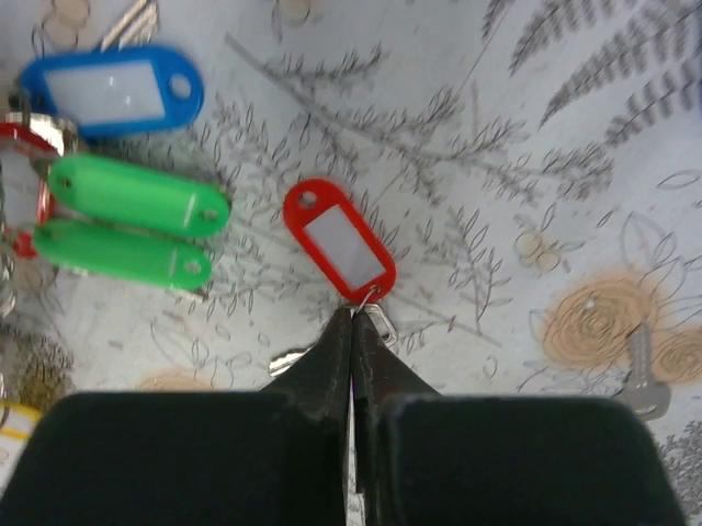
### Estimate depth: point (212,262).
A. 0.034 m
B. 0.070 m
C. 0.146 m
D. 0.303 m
C. 0.146 m

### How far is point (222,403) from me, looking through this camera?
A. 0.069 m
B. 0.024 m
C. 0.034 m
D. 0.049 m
C. 0.034 m

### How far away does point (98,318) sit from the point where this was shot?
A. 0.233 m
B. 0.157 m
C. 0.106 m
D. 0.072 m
B. 0.157 m

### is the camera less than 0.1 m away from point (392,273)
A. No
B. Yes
A. No

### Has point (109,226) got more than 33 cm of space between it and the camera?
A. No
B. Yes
A. No

